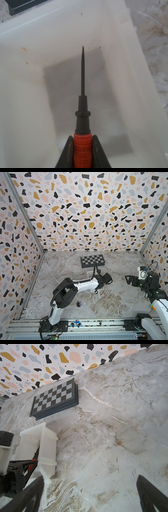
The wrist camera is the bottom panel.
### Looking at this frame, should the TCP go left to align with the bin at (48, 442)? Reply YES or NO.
YES

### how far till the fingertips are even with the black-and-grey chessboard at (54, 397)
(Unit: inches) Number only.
15.2

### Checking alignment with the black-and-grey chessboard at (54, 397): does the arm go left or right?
left

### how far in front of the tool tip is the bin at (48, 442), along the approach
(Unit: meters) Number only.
0.202

